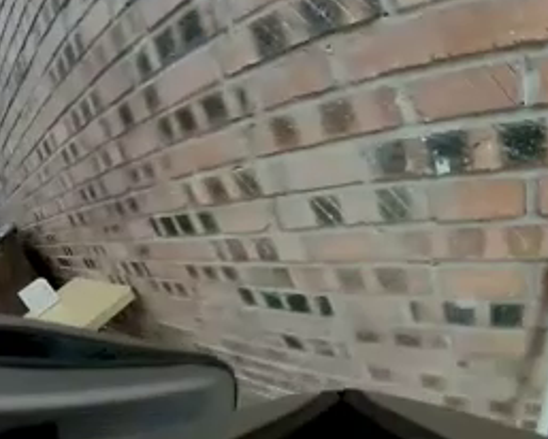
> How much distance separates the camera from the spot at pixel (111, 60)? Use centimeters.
53.8 centimeters
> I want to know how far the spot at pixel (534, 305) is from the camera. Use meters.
0.307 meters
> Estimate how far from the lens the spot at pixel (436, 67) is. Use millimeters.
268 millimeters
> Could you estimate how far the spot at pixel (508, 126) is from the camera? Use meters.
0.250 meters
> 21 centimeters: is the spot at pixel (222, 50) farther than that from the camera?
yes
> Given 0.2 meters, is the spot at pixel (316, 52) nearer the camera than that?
no
